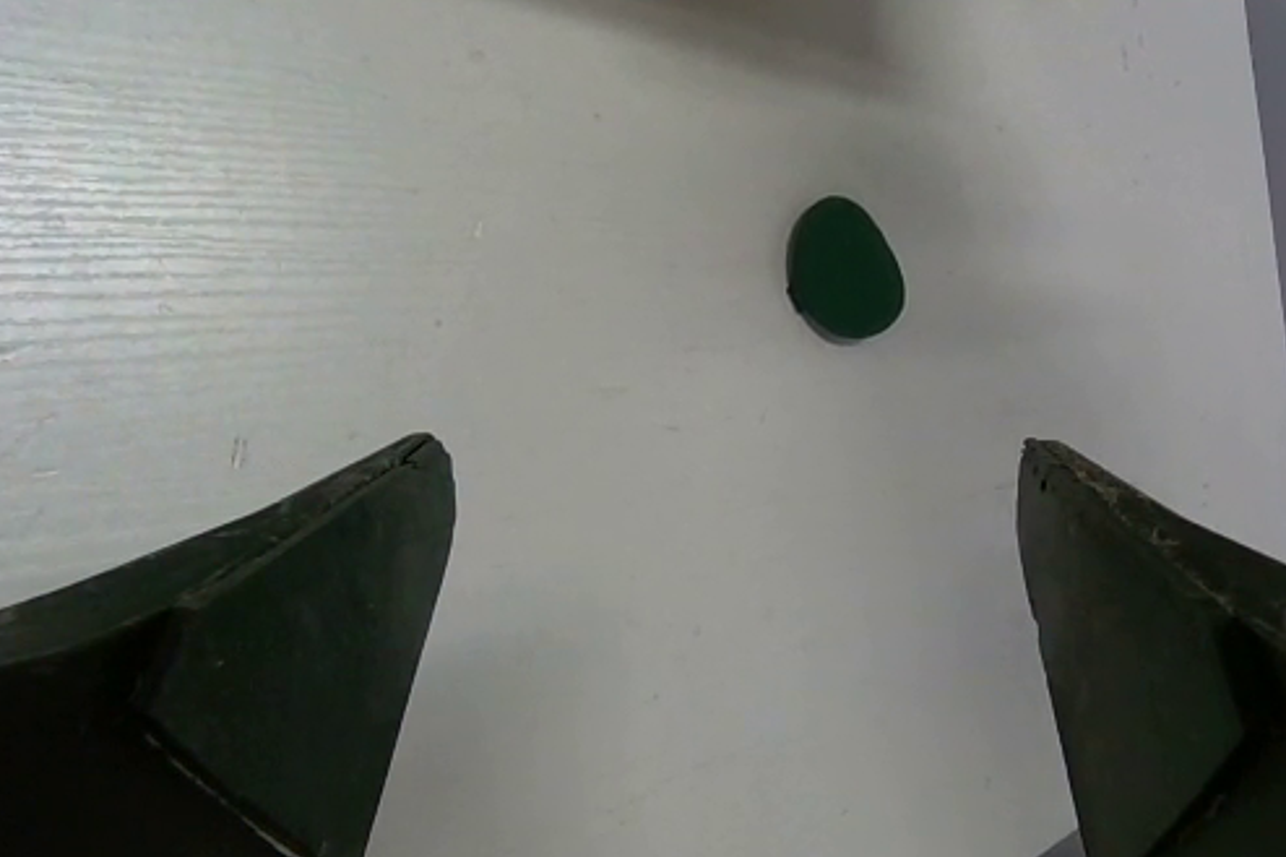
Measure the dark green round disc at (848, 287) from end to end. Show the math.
Real size ~ 5.2 cm
Edges: (805, 212), (875, 334)
Size in pixels = sqrt((875 - 805)**2 + (334 - 212)**2) = 141 px
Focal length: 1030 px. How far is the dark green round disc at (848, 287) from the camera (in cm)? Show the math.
Distance = focal length * real size / size in pixels = 1030 * 5.2 / 141 = 38.0 cm
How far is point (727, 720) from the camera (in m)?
0.319
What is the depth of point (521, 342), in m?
0.281
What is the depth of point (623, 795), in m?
0.290
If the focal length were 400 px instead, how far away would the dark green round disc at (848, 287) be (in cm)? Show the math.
Distance = focal length * real size / size in pixels = 400 * 5.2 / 141 = 14.8 cm
